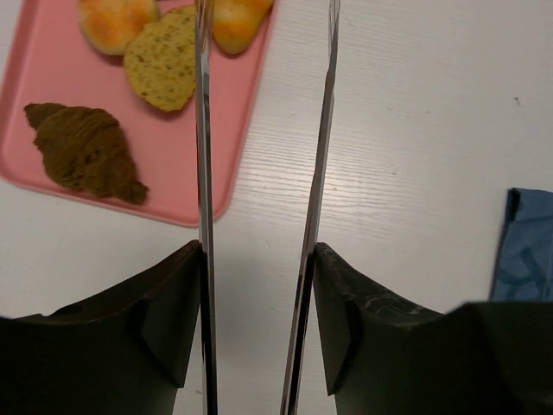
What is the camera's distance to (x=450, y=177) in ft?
1.055

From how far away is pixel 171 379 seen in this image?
100mm

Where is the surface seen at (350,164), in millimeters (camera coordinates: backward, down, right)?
(-319, -43, 76)

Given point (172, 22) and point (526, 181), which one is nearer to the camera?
point (172, 22)

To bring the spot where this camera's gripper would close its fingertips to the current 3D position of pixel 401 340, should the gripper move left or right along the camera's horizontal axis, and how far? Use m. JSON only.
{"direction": "right", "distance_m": 0.023}

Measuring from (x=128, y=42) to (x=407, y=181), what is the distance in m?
0.276

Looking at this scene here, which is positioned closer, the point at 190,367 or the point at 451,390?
the point at 451,390

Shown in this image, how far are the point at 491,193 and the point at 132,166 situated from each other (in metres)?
0.332

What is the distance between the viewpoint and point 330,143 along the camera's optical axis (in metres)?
0.319

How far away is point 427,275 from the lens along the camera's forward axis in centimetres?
31.8

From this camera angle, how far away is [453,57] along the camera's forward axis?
1.067ft

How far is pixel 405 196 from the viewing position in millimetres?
320

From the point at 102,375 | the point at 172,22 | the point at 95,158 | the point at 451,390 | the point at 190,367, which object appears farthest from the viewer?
the point at 190,367

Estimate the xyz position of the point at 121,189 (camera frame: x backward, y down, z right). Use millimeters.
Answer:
(-283, -18, -124)

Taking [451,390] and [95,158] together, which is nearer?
[451,390]

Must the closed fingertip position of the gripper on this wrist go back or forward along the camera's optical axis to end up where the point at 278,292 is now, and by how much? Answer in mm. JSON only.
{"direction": "forward", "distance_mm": 165}

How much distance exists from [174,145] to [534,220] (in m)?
0.344

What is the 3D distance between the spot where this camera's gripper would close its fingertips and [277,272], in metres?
0.171

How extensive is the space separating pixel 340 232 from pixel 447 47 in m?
0.207

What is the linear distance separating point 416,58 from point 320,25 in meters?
0.098

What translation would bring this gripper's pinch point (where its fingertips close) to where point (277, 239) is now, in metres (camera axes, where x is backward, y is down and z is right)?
(-0.166, 0.010, 0.013)

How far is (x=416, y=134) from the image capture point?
0.322m

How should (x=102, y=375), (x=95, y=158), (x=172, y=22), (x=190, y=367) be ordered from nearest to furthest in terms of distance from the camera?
(x=102, y=375) < (x=95, y=158) < (x=172, y=22) < (x=190, y=367)

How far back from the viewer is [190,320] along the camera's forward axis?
12.1 centimetres

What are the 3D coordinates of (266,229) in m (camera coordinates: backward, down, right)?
(-0.316, 0.017, -0.003)

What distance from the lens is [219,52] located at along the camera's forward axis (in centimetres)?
31.5

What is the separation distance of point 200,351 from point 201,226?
11.5cm
